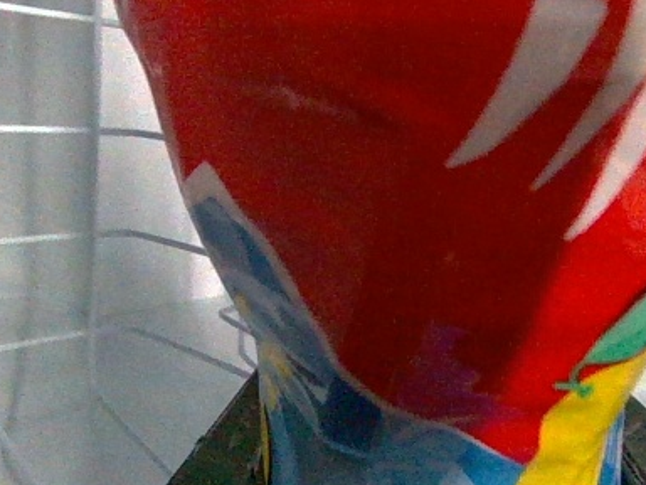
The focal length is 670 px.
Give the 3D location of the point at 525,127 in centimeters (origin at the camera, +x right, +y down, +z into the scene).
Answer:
(1.6, -0.9, 5.1)

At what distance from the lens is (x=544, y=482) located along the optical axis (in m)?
0.062

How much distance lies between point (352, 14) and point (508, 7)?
0.039 ft

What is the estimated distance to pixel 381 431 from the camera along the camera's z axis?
62 millimetres

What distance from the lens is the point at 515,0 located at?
48 millimetres

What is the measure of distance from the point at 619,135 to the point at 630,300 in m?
0.015

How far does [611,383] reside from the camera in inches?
2.40

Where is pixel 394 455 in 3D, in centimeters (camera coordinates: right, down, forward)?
(0.7, 2.0, 6.2)

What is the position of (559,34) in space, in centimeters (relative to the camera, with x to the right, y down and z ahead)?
(1.8, -1.6, 4.8)

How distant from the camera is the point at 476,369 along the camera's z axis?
5.9cm

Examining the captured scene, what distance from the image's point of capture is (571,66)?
0.161ft

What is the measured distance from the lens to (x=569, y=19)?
0.157 feet

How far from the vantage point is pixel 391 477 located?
6.3cm

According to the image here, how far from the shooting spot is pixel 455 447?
2.40 inches

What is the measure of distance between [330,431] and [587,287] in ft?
0.090
